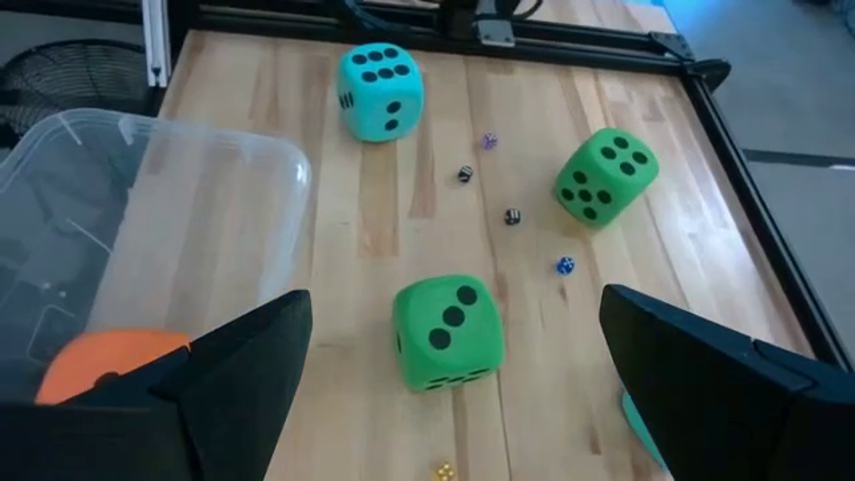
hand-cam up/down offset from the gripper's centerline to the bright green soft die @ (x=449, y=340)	5 inches down
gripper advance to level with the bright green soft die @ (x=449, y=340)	7 inches
